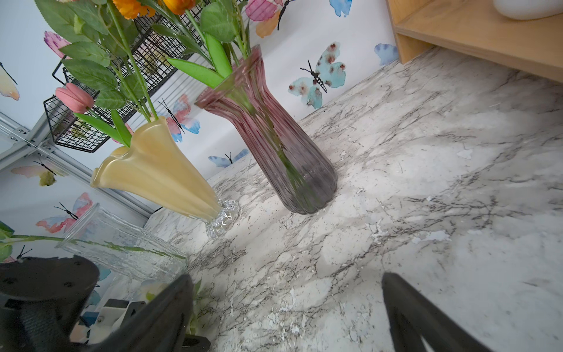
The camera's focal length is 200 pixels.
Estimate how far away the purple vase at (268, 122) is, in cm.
25.5
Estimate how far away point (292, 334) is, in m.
0.221
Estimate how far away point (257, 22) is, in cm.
43.5
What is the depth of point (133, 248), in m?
0.346
